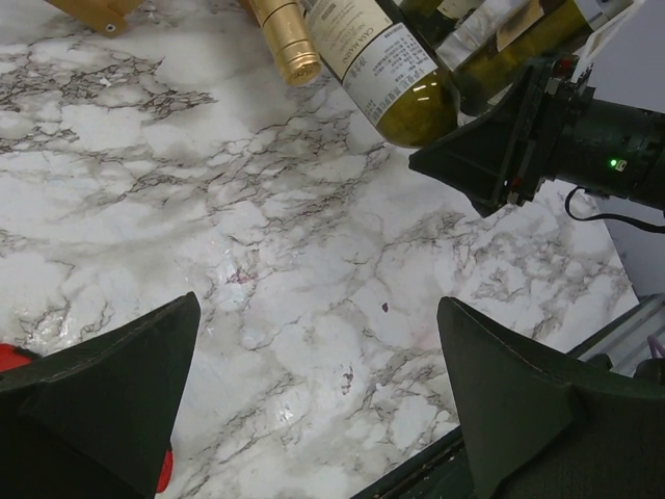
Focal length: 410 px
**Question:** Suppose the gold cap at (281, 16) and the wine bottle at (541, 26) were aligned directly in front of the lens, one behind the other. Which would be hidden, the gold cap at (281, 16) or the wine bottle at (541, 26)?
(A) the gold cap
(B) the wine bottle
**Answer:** B

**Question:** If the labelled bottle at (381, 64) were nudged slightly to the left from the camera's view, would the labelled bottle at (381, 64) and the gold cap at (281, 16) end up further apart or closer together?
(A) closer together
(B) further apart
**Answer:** A

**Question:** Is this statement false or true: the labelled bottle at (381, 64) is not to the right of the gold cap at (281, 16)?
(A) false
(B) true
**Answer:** A

